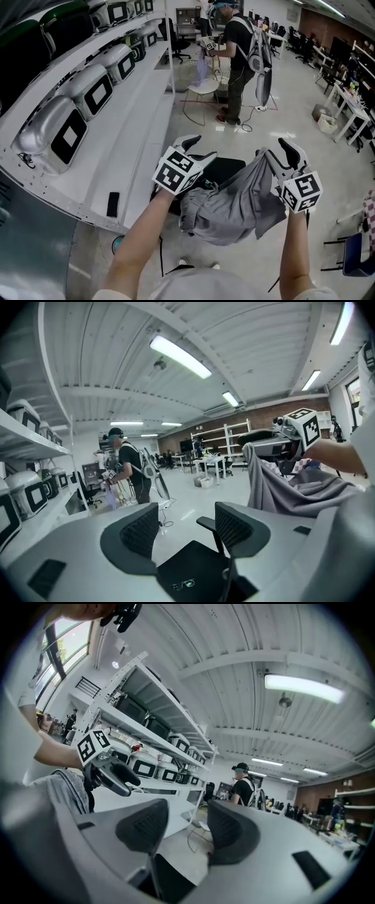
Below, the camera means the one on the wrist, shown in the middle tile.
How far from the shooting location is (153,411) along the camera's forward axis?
355.4cm

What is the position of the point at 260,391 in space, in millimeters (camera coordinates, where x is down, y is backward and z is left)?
(-2218, -2732, -2611)

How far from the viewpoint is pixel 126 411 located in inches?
118.94

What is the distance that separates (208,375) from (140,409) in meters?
2.683

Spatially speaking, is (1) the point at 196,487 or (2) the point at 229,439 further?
(2) the point at 229,439

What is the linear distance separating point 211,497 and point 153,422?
413.8cm

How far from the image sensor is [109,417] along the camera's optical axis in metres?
3.081

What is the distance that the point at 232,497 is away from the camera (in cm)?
200.8

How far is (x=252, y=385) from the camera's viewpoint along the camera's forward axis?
2.381 meters

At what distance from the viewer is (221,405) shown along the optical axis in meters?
3.879

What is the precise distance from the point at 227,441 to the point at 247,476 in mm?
1825

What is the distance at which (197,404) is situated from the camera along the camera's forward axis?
3.710m

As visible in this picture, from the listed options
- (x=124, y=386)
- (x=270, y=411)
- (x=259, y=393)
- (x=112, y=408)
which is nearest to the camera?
(x=124, y=386)

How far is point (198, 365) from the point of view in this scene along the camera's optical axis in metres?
1.294

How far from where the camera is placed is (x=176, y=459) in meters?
5.717

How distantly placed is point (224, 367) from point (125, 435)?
17.611ft

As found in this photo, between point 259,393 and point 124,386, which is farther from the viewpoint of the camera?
point 259,393

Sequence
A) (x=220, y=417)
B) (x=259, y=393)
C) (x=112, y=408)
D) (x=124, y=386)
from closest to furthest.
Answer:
1. (x=124, y=386)
2. (x=112, y=408)
3. (x=259, y=393)
4. (x=220, y=417)

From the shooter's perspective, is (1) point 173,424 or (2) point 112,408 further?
(1) point 173,424

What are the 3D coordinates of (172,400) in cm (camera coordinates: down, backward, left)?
(-176.9, -310.7, 51.5)

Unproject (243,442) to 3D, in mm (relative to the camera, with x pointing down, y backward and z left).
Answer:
(-25, -240, -149)

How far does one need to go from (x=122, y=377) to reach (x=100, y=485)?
4.448 m

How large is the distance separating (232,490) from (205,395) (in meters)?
3.091
